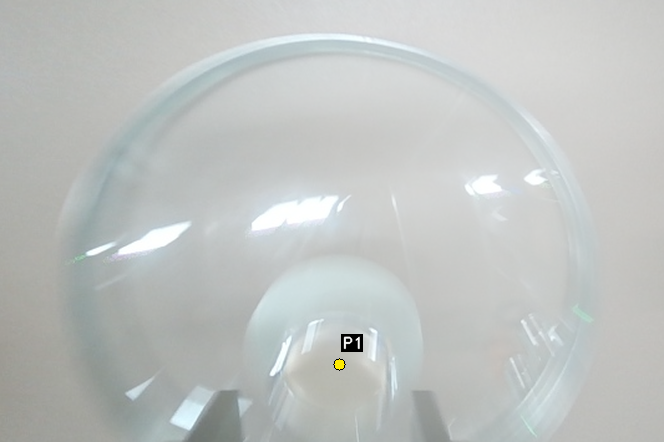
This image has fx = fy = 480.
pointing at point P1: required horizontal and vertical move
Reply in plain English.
The gripper is lined up with point P1 once it moves 0.5 centimeters to the right and 1.6 centimeters up.
